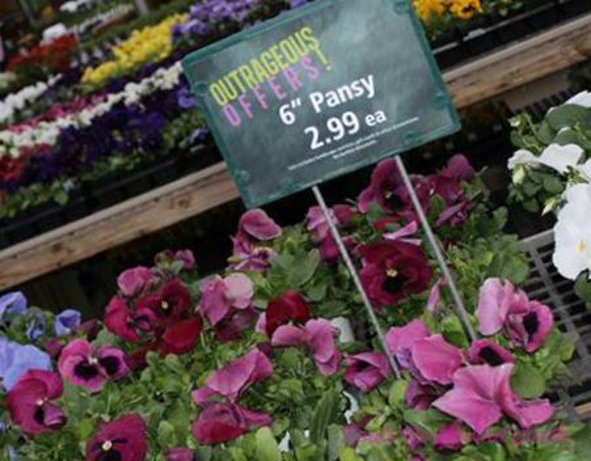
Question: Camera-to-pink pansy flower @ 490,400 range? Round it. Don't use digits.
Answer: one hundred seven centimetres

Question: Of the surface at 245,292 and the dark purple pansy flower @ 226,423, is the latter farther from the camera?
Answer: no

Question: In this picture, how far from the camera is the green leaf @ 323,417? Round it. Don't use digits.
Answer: one hundred nineteen centimetres

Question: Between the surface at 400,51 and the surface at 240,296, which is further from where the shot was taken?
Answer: the surface at 240,296

